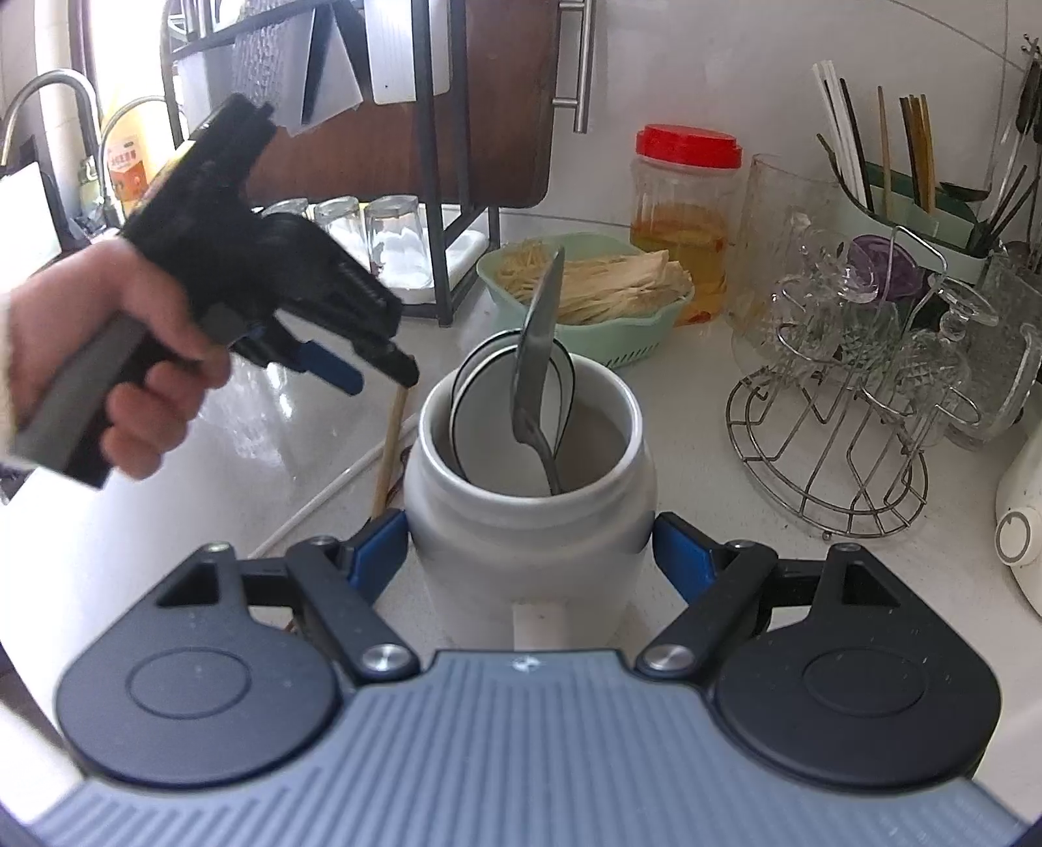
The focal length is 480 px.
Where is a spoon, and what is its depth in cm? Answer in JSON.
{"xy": [537, 336], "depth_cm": 12.1}
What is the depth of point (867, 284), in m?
0.229
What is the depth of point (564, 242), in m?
0.402
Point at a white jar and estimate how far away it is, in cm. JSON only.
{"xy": [515, 571], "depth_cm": 11.3}
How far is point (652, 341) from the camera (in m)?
0.343
